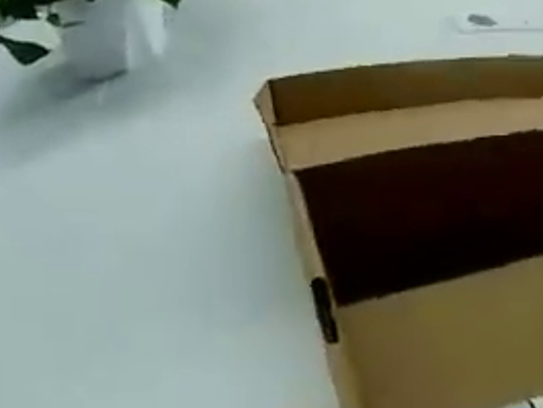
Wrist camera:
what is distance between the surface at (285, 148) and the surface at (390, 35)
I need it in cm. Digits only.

31.3

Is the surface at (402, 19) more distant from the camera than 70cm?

No.

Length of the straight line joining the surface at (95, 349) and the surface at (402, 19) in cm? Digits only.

50.8

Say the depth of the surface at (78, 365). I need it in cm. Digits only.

25.7

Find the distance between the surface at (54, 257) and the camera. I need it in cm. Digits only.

32.8

